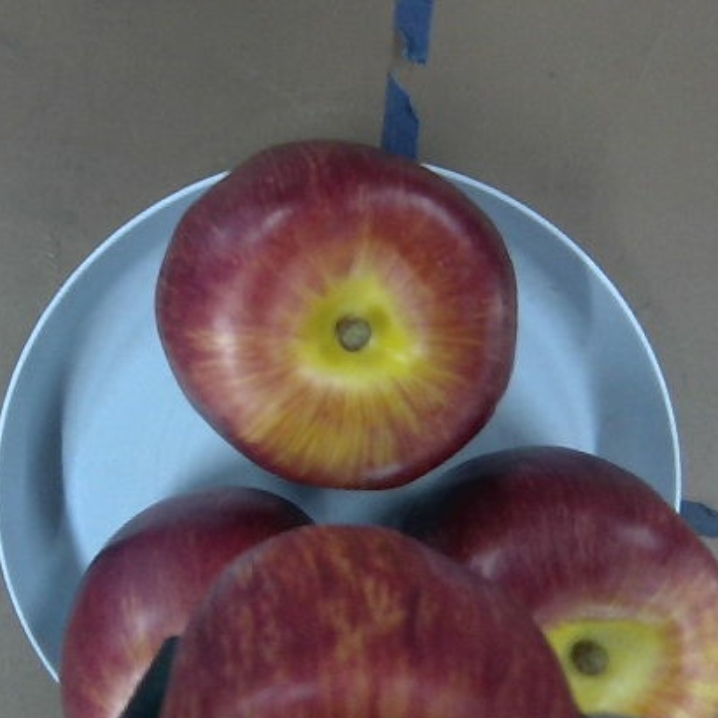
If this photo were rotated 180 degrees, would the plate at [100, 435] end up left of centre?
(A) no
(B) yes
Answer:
(A)
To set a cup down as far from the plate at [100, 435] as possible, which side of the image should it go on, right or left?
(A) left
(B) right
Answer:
(B)
